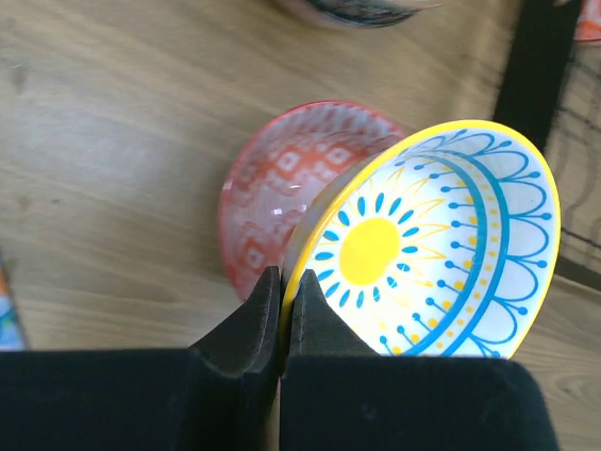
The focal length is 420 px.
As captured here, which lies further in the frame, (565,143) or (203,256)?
(565,143)

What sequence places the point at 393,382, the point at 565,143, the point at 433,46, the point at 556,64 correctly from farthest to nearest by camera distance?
the point at 565,143 → the point at 433,46 → the point at 556,64 → the point at 393,382

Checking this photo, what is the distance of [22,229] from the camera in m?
0.198

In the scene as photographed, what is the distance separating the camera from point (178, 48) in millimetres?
221

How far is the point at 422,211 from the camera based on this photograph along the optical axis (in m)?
0.177

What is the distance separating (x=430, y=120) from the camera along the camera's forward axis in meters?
0.289

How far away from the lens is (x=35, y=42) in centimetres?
19.6

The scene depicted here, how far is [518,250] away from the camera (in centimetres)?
16.9

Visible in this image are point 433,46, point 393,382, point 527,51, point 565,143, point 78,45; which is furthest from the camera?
point 565,143

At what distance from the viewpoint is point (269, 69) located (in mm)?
241

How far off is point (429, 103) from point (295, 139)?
12.7 centimetres

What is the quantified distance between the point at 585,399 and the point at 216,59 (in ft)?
1.417

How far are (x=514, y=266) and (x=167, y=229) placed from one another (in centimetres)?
16.9

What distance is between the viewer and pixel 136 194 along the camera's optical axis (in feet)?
0.711

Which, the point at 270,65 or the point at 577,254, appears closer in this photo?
the point at 270,65

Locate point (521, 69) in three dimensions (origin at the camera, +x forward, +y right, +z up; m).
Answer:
(0.265, 0.143, 0.101)

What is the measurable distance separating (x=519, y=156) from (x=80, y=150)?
0.196m

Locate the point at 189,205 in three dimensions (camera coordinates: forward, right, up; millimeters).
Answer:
(228, -60, 11)

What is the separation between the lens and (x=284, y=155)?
0.711 feet

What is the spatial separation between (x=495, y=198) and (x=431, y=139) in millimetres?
53

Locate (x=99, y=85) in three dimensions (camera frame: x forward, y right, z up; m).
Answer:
(0.207, -0.100, 0.069)

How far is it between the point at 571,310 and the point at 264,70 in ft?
1.101
